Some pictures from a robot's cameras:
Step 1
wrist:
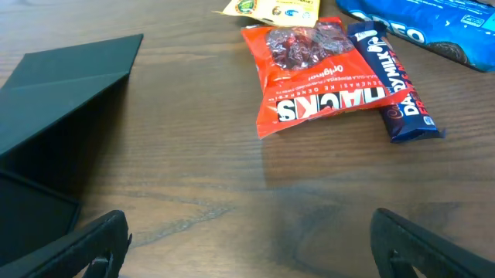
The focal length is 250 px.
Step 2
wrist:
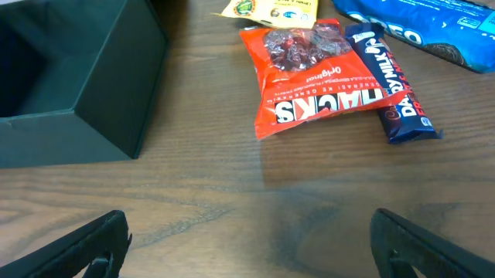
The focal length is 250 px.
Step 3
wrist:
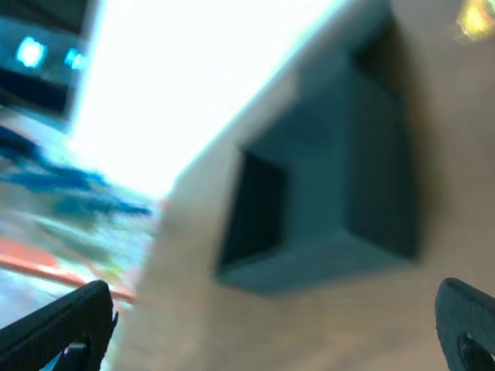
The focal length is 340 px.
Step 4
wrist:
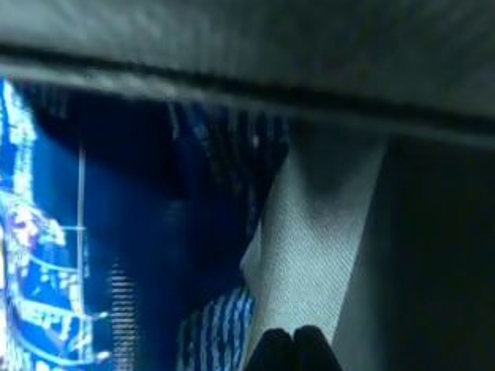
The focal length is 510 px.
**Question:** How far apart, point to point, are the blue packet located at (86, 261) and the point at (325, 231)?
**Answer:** 0.055m

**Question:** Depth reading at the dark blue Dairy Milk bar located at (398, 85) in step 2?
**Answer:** 0.206m

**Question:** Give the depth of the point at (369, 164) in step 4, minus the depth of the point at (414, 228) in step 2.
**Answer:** 0.043m

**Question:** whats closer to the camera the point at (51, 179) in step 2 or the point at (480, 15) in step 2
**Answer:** The point at (480, 15) in step 2

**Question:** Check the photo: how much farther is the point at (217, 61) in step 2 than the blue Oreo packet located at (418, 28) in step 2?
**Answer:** 0.065m

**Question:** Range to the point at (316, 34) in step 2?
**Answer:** 0.235m

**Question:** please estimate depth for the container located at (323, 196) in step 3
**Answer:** 0.358m

